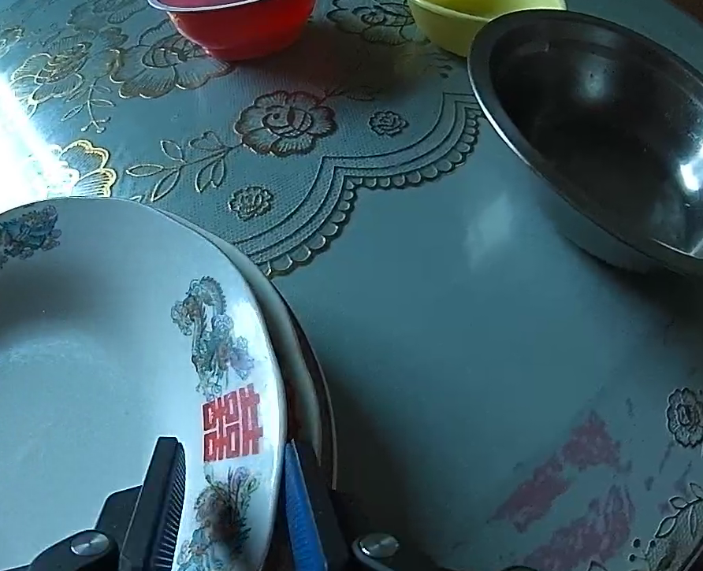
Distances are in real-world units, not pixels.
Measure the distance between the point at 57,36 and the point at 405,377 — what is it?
0.431 metres

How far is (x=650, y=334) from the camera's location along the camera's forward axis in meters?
0.195

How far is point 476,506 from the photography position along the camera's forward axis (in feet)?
0.531

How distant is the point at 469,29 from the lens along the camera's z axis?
9.89 inches

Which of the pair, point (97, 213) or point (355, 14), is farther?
point (355, 14)

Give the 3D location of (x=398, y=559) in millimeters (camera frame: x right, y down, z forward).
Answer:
(10, 46, 73)

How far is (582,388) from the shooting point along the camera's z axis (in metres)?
0.184

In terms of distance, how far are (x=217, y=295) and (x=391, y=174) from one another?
0.421ft

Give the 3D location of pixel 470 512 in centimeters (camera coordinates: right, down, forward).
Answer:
(4.7, 8.0, 16.1)

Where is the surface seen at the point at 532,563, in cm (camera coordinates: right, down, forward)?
(7.3, 9.8, 15.0)

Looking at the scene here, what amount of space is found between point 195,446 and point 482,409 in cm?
10.8

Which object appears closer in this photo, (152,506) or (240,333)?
(152,506)

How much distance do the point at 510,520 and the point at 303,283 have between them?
12.9cm

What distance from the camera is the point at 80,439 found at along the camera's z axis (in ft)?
0.490

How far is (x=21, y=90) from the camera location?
31.0 cm

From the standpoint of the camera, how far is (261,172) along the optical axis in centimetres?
24.2

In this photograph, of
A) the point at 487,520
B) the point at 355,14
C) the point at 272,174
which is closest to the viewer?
the point at 487,520

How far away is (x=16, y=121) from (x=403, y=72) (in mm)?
279

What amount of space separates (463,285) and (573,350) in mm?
56

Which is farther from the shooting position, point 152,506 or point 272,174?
point 272,174

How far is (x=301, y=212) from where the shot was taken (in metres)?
0.228

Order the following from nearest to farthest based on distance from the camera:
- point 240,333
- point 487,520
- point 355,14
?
point 240,333 → point 487,520 → point 355,14

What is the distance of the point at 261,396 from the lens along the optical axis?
12.4cm
